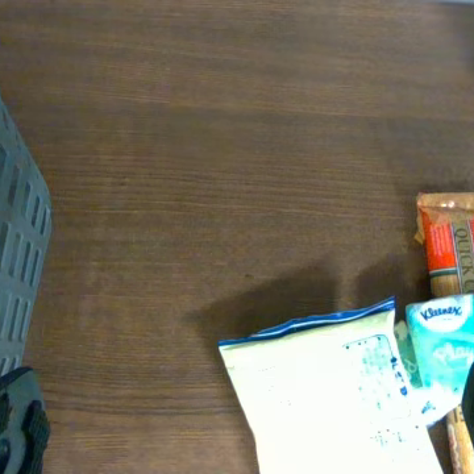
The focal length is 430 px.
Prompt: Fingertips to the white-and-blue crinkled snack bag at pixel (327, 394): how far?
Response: Looks like 236 mm.

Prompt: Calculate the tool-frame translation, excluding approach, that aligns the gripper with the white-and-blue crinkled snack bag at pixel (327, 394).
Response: Shift 53 mm right and 167 mm down.

